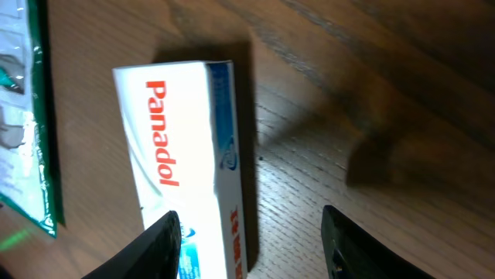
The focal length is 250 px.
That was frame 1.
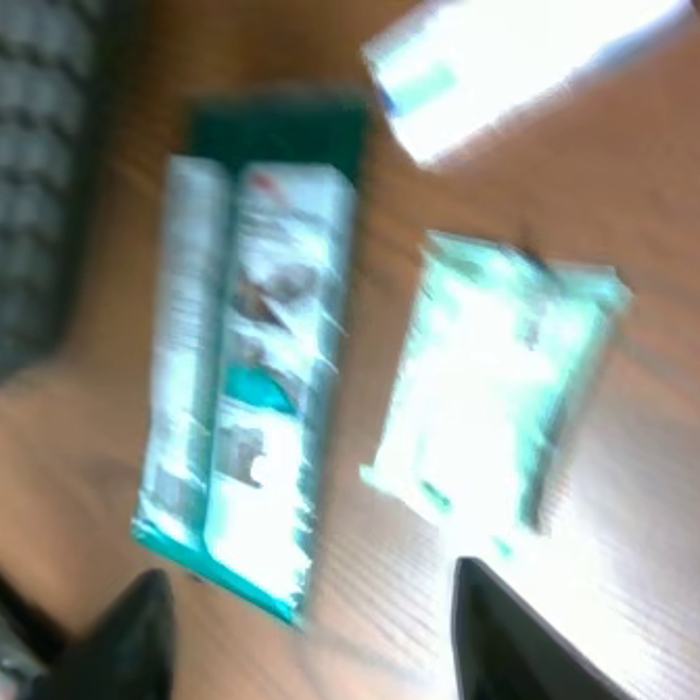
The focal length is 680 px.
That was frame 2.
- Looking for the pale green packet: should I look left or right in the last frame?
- right
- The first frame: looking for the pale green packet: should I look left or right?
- left
